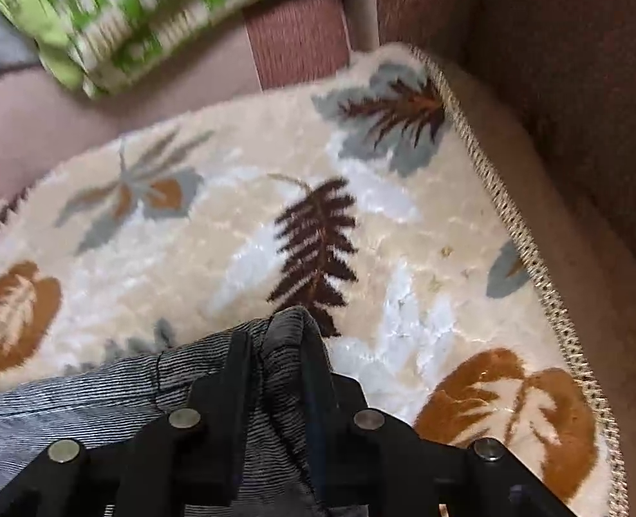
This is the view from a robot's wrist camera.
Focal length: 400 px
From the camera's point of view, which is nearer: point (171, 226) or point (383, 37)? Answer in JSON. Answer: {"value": "point (171, 226)"}
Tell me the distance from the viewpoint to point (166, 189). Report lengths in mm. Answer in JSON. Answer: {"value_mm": 323}
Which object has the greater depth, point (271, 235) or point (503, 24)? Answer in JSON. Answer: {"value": "point (503, 24)"}
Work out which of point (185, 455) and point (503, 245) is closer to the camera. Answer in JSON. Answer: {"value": "point (185, 455)"}
